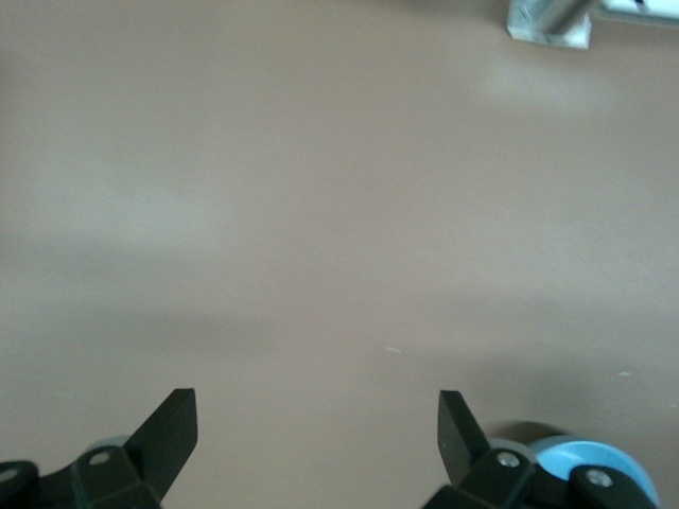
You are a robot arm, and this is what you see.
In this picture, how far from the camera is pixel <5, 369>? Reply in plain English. The camera's distance to pixel <5, 369> comes out to 41.1 centimeters.
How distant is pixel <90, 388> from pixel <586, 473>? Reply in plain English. A string stretched from pixel <586, 473> to pixel <90, 388> would measure 45.1 centimeters.
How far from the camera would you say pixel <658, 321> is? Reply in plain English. Seen from the camera, pixel <658, 321> lies at a depth of 41.4 centimeters.
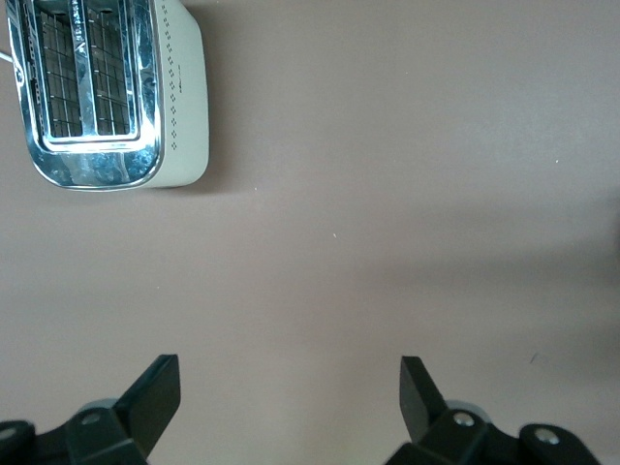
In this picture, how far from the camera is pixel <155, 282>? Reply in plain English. The camera's distance to pixel <155, 282> comes out to 60.4 centimeters.
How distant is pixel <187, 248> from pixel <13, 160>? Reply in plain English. A string stretched from pixel <13, 160> to pixel <187, 248> would measure 30.6 centimeters.
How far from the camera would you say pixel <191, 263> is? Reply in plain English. Seen from the camera, pixel <191, 263> lies at a depth of 59.6 centimeters.
